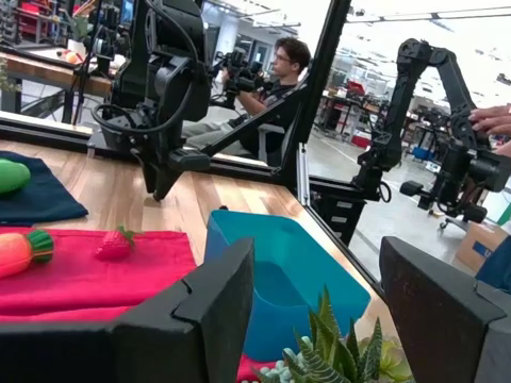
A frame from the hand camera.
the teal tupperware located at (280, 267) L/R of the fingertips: left
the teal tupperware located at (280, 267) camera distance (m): 0.48
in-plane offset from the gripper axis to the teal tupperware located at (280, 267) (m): left 0.03, down 0.21
